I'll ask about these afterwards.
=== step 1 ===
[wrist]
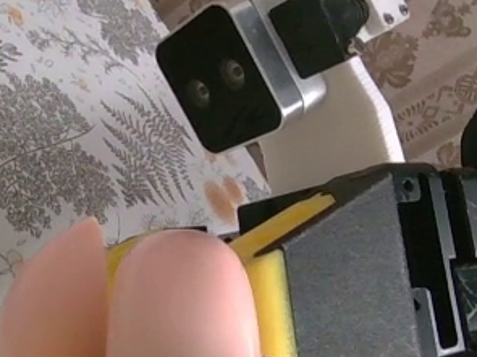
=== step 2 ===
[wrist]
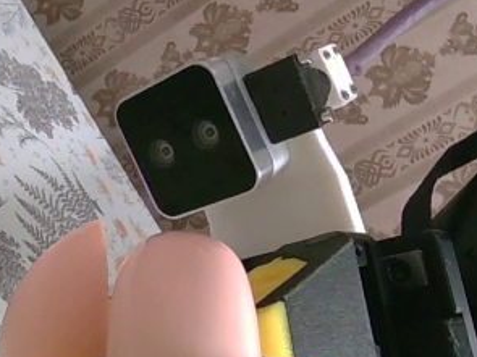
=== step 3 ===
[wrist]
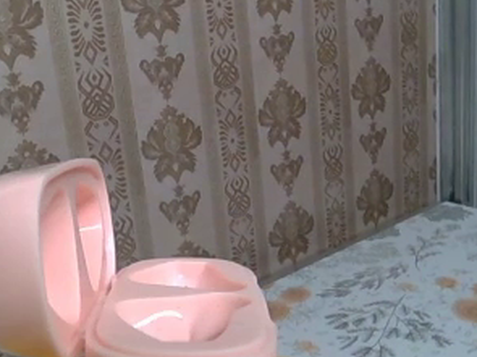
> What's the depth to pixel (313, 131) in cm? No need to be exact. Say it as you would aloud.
Seventy-one centimetres
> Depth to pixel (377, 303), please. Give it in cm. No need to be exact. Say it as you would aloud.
Sixty centimetres
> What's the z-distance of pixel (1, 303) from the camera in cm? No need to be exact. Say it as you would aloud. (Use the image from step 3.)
Seven centimetres
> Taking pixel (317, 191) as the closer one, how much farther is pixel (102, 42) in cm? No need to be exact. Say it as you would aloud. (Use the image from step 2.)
Fifty-one centimetres
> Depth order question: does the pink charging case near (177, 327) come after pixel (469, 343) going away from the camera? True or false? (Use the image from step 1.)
False
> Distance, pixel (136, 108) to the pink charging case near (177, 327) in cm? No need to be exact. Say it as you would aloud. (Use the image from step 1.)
Forty-three centimetres
